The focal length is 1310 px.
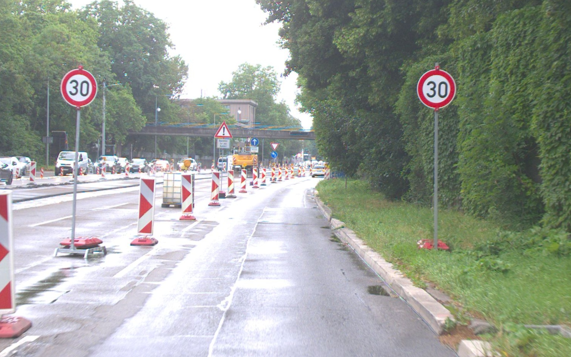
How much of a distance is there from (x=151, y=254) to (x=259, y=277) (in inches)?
164

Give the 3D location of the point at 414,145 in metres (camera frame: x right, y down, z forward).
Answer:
(4.20, -1.09, 42.69)

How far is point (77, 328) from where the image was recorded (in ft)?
39.2

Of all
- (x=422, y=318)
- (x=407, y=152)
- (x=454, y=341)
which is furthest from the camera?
(x=407, y=152)

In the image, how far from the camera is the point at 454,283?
14.5m

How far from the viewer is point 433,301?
46.2ft

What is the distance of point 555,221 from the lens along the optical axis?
2254 centimetres

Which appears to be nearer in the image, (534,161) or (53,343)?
(53,343)

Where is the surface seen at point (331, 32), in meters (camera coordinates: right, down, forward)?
(1.53, -4.83, 43.64)

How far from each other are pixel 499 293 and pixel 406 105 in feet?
75.4

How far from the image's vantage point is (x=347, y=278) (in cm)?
1819

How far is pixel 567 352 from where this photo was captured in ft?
30.6

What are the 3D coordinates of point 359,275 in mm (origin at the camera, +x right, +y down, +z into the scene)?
(1047, 1363, 18462)

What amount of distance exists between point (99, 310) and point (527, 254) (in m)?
6.84

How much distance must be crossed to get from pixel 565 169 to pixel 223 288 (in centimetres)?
767

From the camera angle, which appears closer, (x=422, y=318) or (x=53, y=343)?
(x=53, y=343)

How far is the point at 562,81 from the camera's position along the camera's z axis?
21.4 metres

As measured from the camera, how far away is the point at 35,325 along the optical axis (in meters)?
11.7

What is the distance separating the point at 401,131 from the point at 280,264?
80.9ft

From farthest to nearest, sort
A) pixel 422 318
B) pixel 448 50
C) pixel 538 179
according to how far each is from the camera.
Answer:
pixel 448 50, pixel 538 179, pixel 422 318

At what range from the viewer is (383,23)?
38.7 meters

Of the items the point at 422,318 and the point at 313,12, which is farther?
the point at 313,12

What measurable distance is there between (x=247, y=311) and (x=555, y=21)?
34.4 ft
